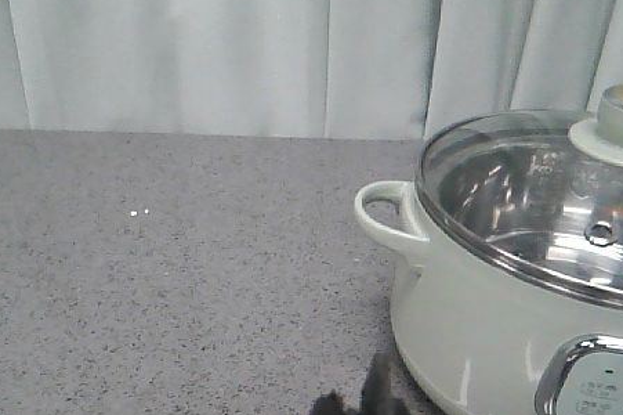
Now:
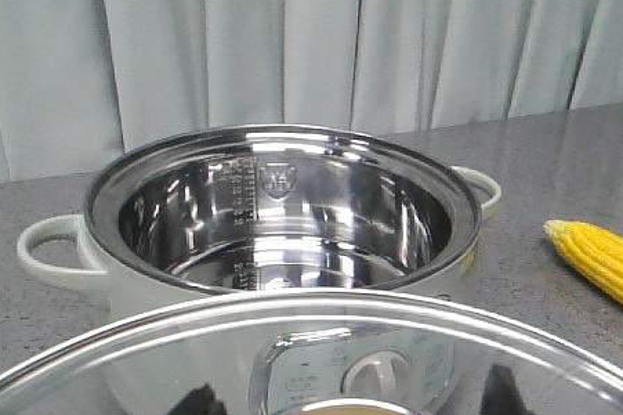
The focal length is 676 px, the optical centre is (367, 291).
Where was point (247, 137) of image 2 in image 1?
[571, 133]
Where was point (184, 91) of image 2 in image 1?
[494, 75]
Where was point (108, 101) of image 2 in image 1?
[423, 76]
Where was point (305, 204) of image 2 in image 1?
[616, 209]
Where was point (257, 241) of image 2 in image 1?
[556, 236]
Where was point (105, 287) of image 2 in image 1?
[423, 252]
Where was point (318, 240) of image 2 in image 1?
[619, 247]
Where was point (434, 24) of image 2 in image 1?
out of view
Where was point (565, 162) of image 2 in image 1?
out of view
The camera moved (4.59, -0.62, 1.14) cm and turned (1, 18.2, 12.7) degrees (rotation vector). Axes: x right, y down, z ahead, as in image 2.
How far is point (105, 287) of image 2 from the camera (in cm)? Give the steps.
In image 1: (423, 252)
Lens distortion: small
Corrected for the turn = (423, 252) rotated by (-1, -18.2, -12.7) degrees = (198, 276)
Parallax in x = 198 - 105 = 93 px
Pixels from centre = 198 - 367 = -169 px
Depth = (focal length * move right - pixels from centre * move ahead) / parallax = (676 * 4.59 - (-169) * 1.14) / 93 = (3102.84 - (-192.66)) / 93 = 3295.5 / 93 = 35.4 cm
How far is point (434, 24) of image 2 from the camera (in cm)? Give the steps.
In image 1: out of view, so can't triangulate
Depth by eye ≈ 85.6 cm
